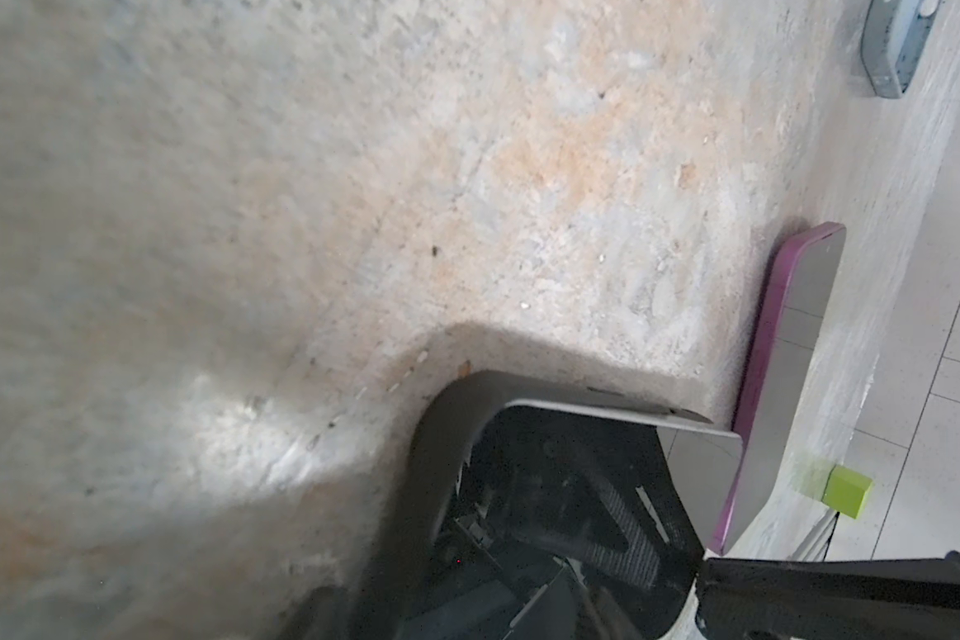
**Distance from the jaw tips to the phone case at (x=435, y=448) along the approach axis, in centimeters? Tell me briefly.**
Approximately 1.5 cm.

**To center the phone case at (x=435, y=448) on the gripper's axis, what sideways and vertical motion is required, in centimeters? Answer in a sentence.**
That's 0.4 cm to the left and 2.2 cm up.

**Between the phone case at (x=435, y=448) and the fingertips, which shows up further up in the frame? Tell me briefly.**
In the frame, the phone case at (x=435, y=448) appears further up.

